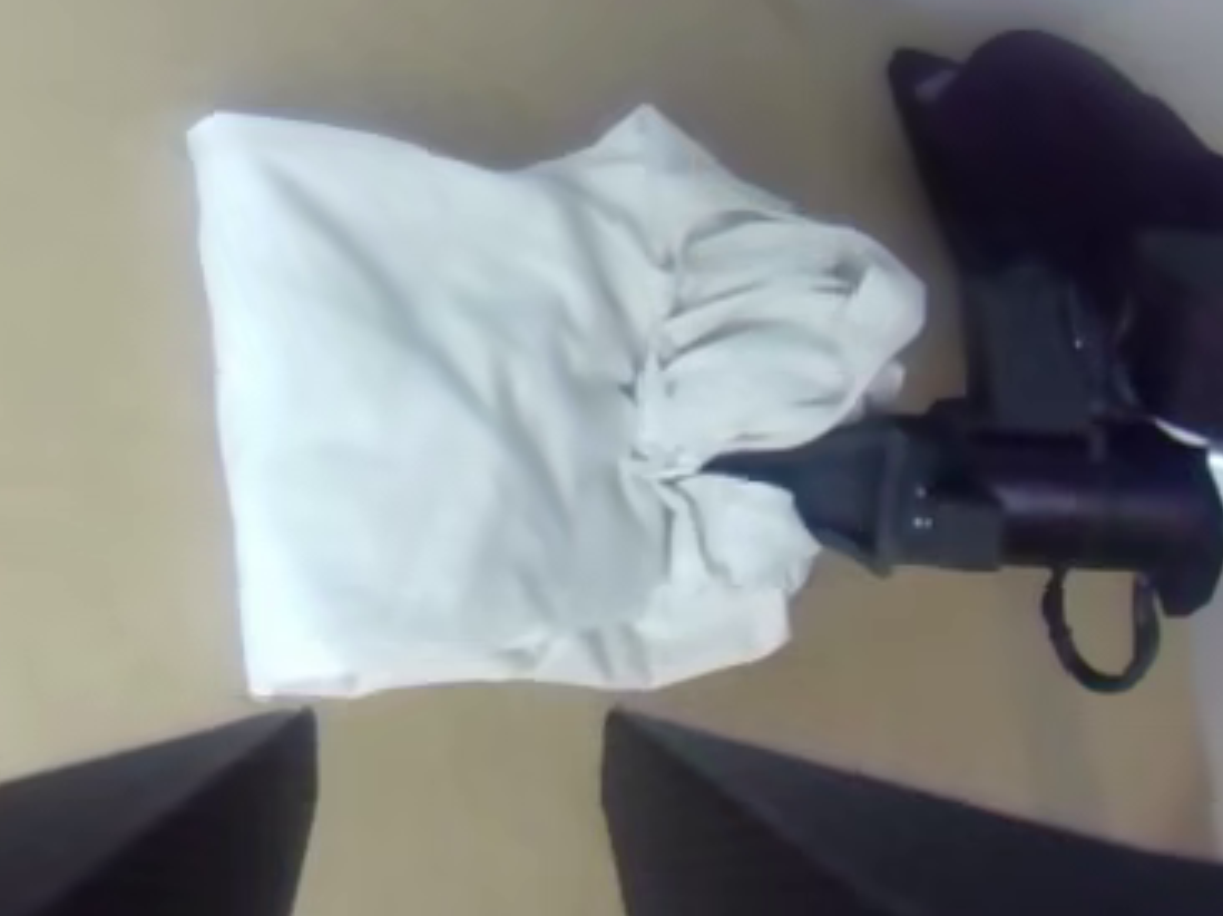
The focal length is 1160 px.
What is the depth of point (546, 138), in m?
0.475
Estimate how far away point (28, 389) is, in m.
0.312
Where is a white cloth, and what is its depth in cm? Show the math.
Pixel: (506, 335)
Endpoints: (557, 163), (565, 681)
Apparent size = √((565 − 557)² + (681 − 163)²) = 518 px
True size ≈ 18.3 cm
Depth = focal length × true size / apparent size = 1160 × 18.3 / 518 = 41.0 cm
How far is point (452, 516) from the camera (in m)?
0.351
